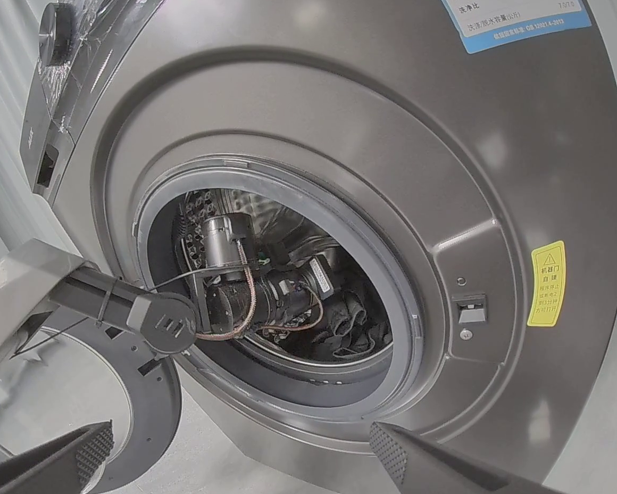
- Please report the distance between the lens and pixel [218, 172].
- 186 millimeters
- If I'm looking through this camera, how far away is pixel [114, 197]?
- 258 millimeters
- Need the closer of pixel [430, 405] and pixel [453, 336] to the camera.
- Pixel [453, 336]
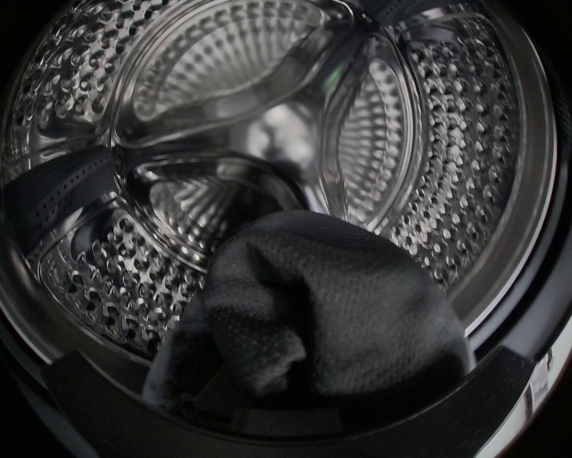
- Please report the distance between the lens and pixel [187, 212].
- 217 millimeters
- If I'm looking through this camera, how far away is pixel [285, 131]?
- 169 millimeters
